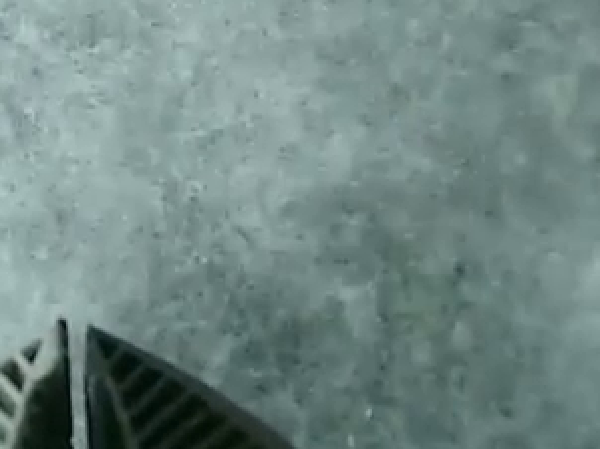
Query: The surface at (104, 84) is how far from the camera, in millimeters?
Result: 153mm
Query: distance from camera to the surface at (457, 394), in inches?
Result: 5.9in
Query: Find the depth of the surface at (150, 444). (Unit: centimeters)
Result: 10.2cm
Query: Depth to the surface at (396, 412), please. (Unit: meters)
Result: 0.149m
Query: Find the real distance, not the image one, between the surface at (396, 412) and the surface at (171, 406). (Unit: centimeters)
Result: 5.2cm
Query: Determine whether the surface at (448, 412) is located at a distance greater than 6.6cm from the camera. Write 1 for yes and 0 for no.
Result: 1
